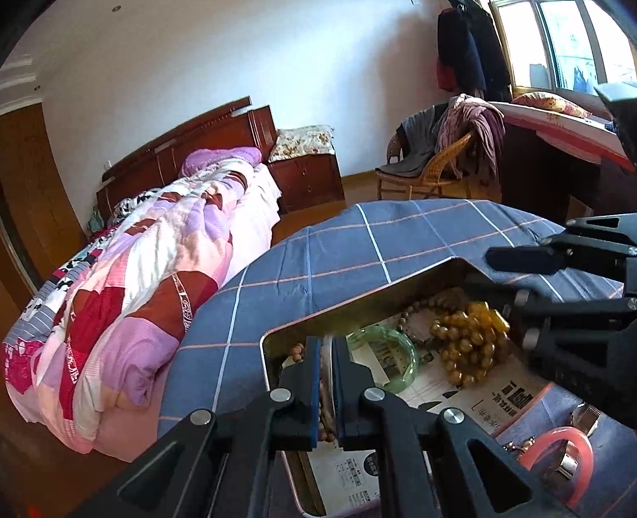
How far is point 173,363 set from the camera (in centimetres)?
23.9

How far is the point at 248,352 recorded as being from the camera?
23.9 centimetres

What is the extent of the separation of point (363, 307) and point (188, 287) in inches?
17.46

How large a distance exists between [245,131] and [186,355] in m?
2.050

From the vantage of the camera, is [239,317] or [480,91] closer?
[239,317]

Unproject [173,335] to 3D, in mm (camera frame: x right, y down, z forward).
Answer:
(-282, 143, 428)

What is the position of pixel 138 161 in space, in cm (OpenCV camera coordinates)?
(-174.1, -97.8, 192.9)

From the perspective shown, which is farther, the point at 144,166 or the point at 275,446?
the point at 144,166

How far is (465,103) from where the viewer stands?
2.693 ft

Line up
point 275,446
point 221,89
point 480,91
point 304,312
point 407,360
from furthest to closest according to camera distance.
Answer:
1. point 221,89
2. point 480,91
3. point 304,312
4. point 407,360
5. point 275,446

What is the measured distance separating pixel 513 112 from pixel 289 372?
156.3 cm

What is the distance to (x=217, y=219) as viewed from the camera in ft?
2.679

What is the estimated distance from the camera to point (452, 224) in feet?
1.114

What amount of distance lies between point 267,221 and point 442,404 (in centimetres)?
138.8

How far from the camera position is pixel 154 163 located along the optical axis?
6.336 ft

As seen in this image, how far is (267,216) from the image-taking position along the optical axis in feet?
4.810

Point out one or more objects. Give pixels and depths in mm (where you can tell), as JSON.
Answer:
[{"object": "silver bangle", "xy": [327, 378]}, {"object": "pink ring", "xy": [572, 458]}, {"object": "tin", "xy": [362, 298], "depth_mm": 209}]

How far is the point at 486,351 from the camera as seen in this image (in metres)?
0.156
